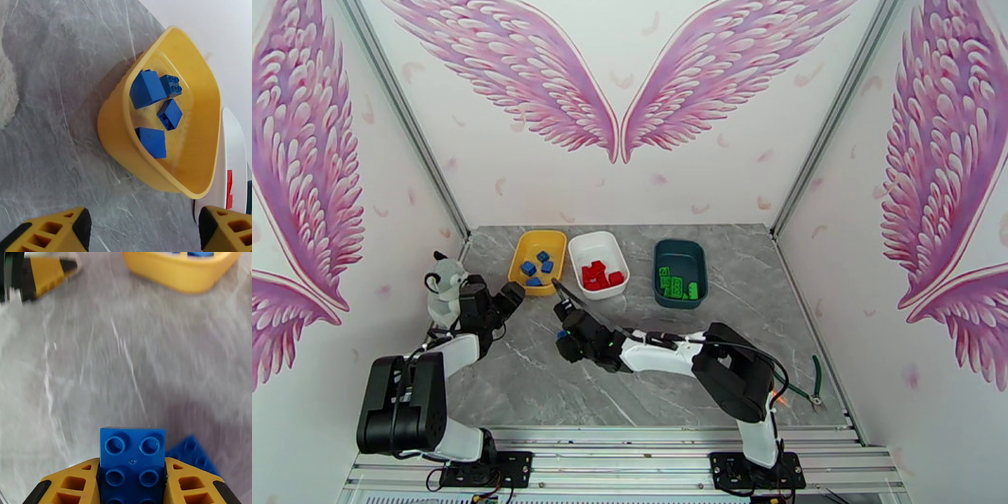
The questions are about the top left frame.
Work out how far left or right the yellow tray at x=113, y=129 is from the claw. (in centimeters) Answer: Left: 2.9 cm
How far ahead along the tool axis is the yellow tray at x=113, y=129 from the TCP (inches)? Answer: 2.9 in
